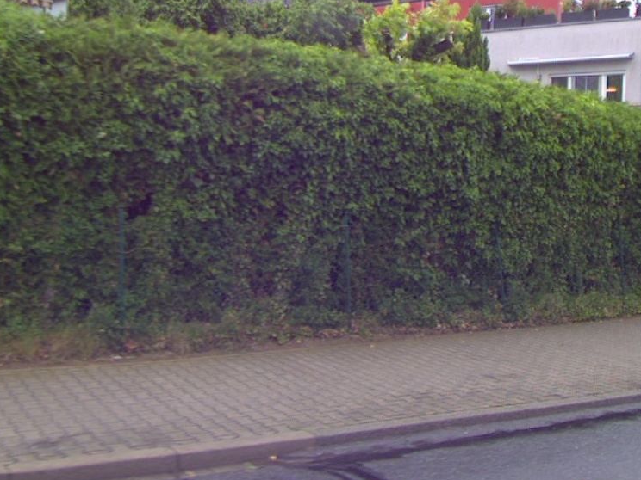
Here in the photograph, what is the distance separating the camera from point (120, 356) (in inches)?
302

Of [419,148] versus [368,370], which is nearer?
[368,370]

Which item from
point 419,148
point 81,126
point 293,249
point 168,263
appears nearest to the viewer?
point 81,126

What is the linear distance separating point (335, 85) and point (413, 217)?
6.93 feet

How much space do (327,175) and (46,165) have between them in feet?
10.3

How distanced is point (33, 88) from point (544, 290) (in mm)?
7524

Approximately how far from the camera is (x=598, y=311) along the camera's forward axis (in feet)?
40.7

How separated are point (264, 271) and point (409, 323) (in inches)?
76.8

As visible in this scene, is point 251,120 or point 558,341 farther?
point 558,341

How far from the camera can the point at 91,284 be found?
26.8 feet

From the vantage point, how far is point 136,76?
7.96 m

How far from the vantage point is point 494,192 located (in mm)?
11063

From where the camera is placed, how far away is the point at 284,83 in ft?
29.0

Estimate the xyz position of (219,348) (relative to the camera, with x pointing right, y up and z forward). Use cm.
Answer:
(-99, -102, 826)

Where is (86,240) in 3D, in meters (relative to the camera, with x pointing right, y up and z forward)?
(-2.24, -0.01, 8.08)

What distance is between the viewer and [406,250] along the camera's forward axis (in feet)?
34.8

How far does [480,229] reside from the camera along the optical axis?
11.1m

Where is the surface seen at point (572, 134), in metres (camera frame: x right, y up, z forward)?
(3.43, 1.39, 11.60)

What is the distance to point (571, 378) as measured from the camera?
7.80 metres

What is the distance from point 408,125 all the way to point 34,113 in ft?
13.8

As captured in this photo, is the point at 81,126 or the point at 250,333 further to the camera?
the point at 250,333

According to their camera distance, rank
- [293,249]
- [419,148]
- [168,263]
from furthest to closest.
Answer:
[419,148] > [293,249] > [168,263]

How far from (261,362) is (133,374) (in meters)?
1.24
